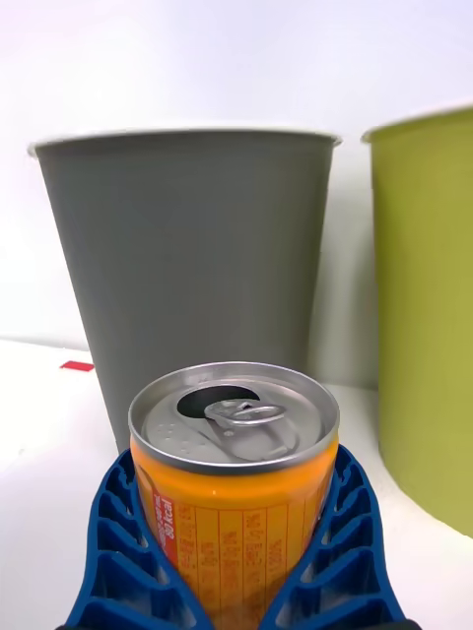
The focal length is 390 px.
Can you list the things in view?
Orange can, gray bin, yellow-green bin, blue gripper fingers, small red mark

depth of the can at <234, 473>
3.6 inches

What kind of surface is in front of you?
A plain white surface

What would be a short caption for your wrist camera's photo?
Gripper holding an opened can near two bins

